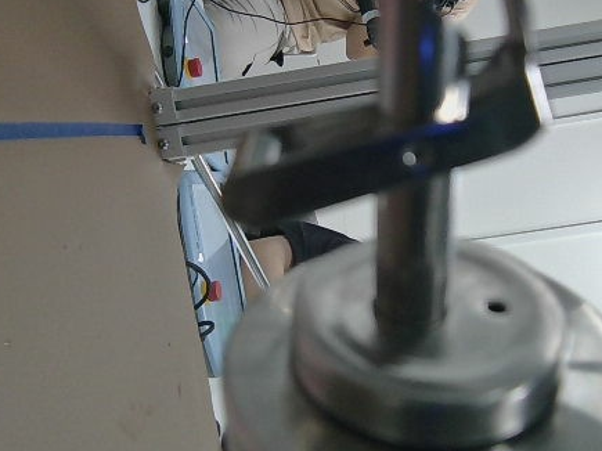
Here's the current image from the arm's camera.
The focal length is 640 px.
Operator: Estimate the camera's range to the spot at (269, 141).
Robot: around 15.2 centimeters
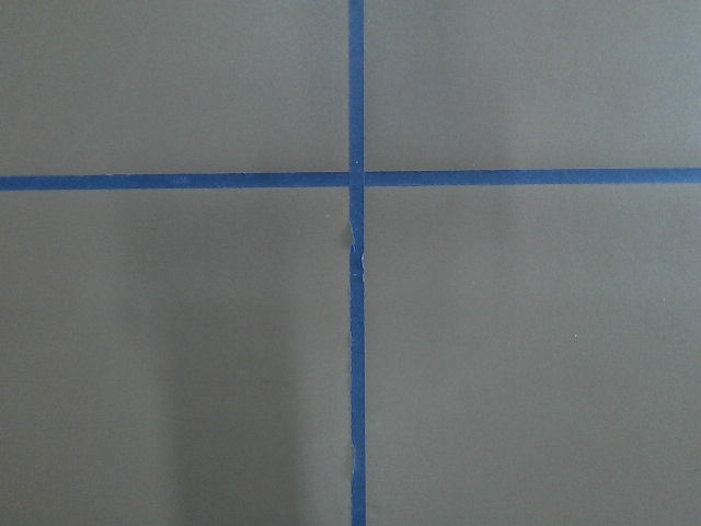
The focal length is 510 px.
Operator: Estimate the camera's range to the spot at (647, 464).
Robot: around 34.8 centimeters
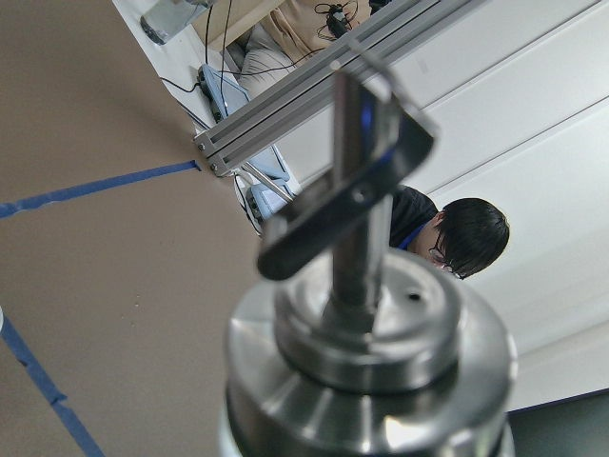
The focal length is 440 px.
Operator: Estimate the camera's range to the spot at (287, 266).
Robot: around 13.9 centimeters
